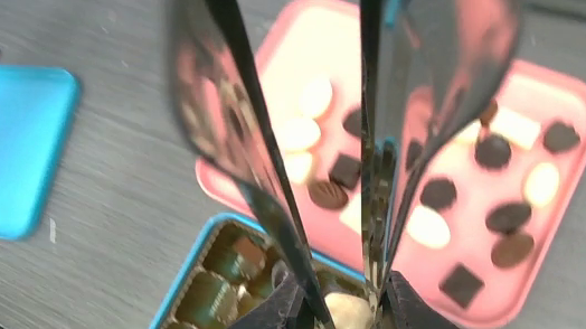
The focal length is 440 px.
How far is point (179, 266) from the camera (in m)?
0.39
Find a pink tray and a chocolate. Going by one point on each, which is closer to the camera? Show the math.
Pink tray: at (313, 40), depth: about 41.9 cm
Chocolate: at (462, 284), depth: about 33.5 cm
Compare the depths: 33.5 < 41.9
Closer: chocolate
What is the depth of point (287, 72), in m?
0.42
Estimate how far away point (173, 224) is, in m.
0.40
